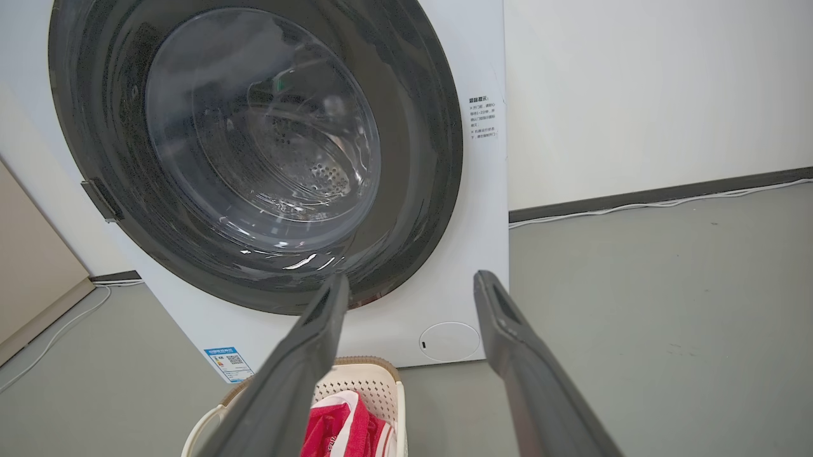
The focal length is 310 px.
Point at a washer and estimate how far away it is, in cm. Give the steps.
Location: (275, 131)
Endpoints: (85, 191), (506, 191)
Size in pixels = 506 - 85 = 421 px
Real size ≈ 54.1 cm
Distance from the camera = focal length * real size / size in pixels = 310 * 54.1 / 421 = 39.8 cm
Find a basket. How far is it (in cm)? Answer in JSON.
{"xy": [365, 375], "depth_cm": 49.4}
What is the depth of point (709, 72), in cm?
69.1
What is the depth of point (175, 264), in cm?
45.0
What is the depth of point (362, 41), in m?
0.30
